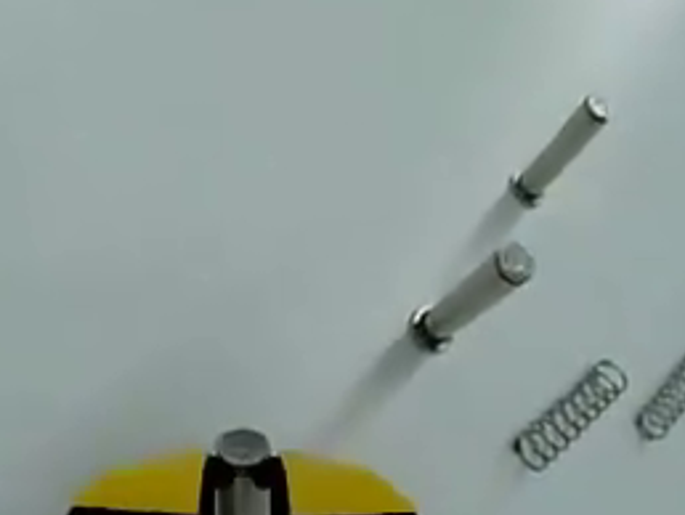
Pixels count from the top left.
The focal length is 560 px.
Could you tell me how far apart the spot at x=306, y=99 and the spot at x=619, y=94 really are in m? 0.19
Identify the one closer to the camera: the spot at x=261, y=91 or the spot at x=619, y=94. spot at x=261, y=91
What's the 3D distance the spot at x=49, y=229 to the spot at x=492, y=33 in m? 0.24
